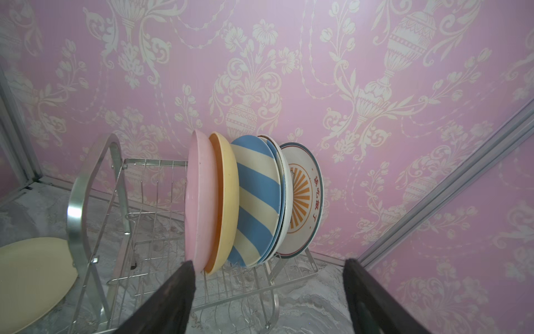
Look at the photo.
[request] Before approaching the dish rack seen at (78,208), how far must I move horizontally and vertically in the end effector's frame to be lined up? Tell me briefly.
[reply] The gripper should go 194 millimetres left and 38 millimetres down.
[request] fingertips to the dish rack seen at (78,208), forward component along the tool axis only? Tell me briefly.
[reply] Looks like 92 millimetres.
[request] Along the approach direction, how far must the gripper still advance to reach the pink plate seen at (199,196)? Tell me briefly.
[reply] The pink plate seen at (199,196): 102 millimetres.
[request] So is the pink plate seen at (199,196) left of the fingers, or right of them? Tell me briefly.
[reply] Left!
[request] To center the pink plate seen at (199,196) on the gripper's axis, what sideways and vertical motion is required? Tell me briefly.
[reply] Go 71 millimetres left and 32 millimetres down.
